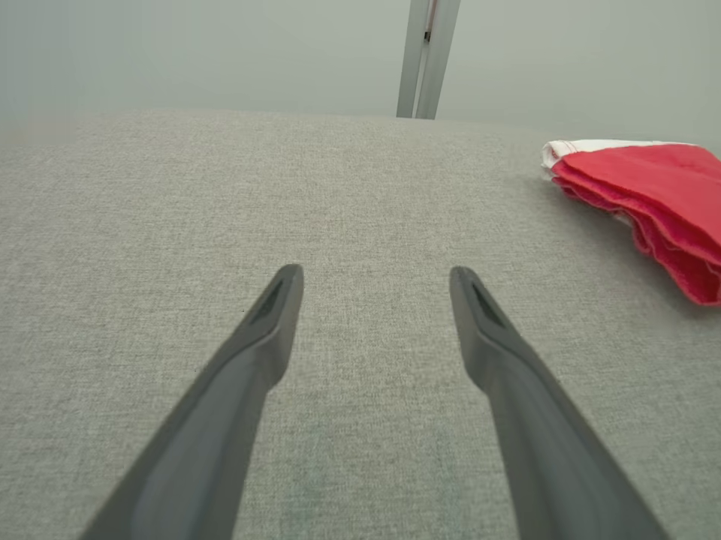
distance from camera to the spot at pixel x=89, y=98? (Unit: centimeters) Round it. Tell me briefly.
Roughly 64 cm.
What's the camera depth reading for the spot at pixel x=33, y=23? (Unit: centimeters) Round it. Tell me briefly.
Roughly 56 cm.
What is the distance between the camera and the spot at pixel x=133, y=166? (Unit: centimeters) Round it. Tell me briefly.
Looks like 27 cm.
Let me know the depth of the spot at pixel x=417, y=255. (Unit: centimeters) Round it. Tell me briefly.
22 cm.
Between the spot at pixel x=561, y=34 and the spot at pixel x=89, y=98, what's the distance? (Unit: centimeters) Round it. Tell me briefly.
Looks like 86 cm.
Work out how far the spot at pixel x=561, y=34 is from the camera's viewpoint. (Unit: centimeters) Round it. Tell me briefly.
Somewhere near 62 cm.
